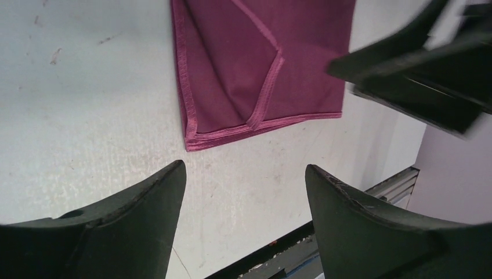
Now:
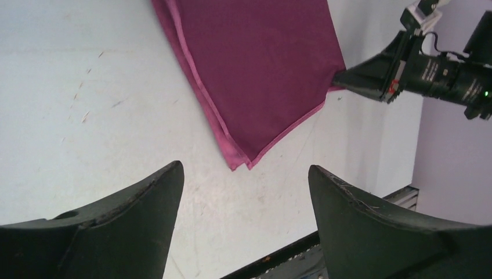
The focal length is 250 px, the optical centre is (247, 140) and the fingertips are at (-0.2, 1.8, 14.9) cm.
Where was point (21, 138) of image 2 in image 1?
out of view
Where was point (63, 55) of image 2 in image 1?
out of view
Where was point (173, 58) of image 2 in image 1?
out of view
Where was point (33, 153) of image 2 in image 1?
out of view
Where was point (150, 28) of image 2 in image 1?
out of view
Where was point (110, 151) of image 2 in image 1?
[94, 111]
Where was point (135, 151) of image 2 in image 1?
[131, 114]
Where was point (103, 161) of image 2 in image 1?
[84, 125]
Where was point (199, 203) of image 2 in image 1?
[209, 183]
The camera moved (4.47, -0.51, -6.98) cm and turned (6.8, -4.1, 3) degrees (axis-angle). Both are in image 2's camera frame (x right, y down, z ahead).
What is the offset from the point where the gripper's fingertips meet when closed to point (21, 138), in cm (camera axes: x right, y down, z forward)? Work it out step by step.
Same point in image 1: out of view, so can't triangulate
Depth ≈ 21.2 cm
Right of the camera ≈ -19.4 cm
Down from the camera ≈ -0.2 cm
Offset = (right, down, depth) − fingertips = (-19.4, -0.2, 21.2) − (-0.2, 1.8, 14.9) = (-19.2, -2.0, 6.3) cm
Between the fingers? no
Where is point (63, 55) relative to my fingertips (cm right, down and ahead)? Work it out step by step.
Same point in image 1: out of view, so can't triangulate
Depth ≈ 21.8 cm
Right of the camera ≈ -16.2 cm
Down from the camera ≈ -7.5 cm
Offset = (right, down, depth) − fingertips = (-16.2, -7.5, 21.8) − (-0.2, 1.8, 14.9) = (-16.0, -9.3, 6.9) cm
Between the fingers? no
